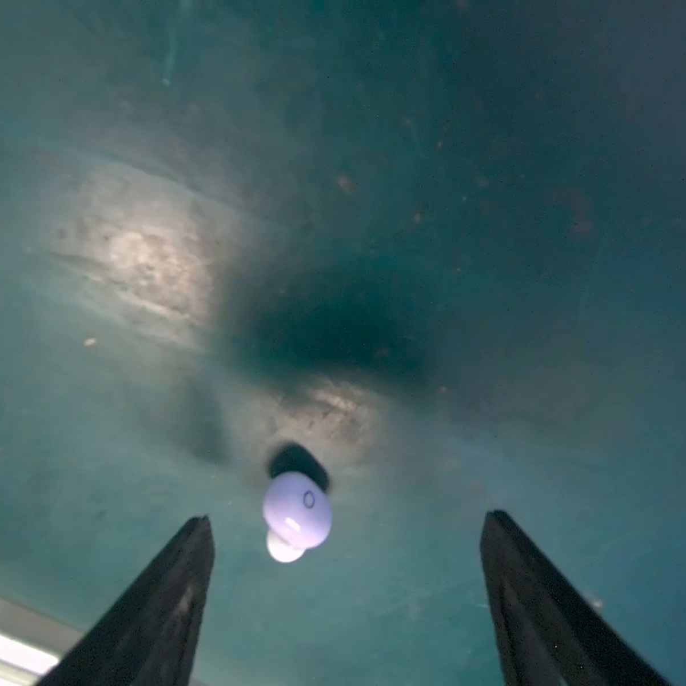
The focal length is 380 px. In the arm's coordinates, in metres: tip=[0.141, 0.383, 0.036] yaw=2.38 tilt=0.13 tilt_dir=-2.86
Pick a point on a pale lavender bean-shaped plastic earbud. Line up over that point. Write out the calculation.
Pale lavender bean-shaped plastic earbud: at (296, 503)
Where the gripper would land: (327, 468)
Error right in the picture ≈ -0.008 m
Error up in the picture ≈ 0.000 m
Picture right, in the arm's axes = (cos(yaw), sin(yaw)) = (cos(2.38), sin(2.38)) = (-0.724, 0.690)
Picture up, in the arm's axes = (-sin(yaw), cos(yaw)) = (-0.690, -0.724)
Move = error right × picture right + error up × picture up = -0.008 × (-0.724, 0.690) + 0.000 × (-0.690, -0.724) = (0.006, -0.006) m
Goal = tip + move = (0.141, 0.383) + (0.006, -0.006) = (0.147, 0.377) m
Length of the move = √(0.006² + (-0.006)²) = 0.008 m
Lined up already (within 0.02 m)? 0.008 < 0.02, so yes
